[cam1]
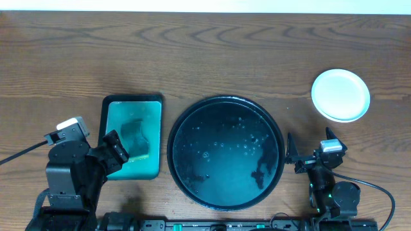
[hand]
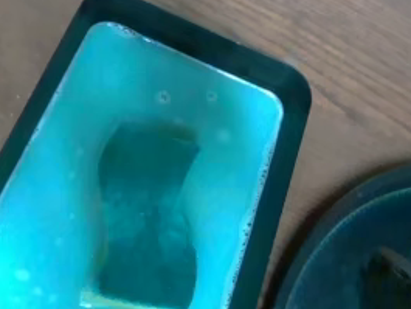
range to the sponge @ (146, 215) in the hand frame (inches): 13.0
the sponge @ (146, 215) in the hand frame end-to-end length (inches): 4.6
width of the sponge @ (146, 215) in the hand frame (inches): 2.1
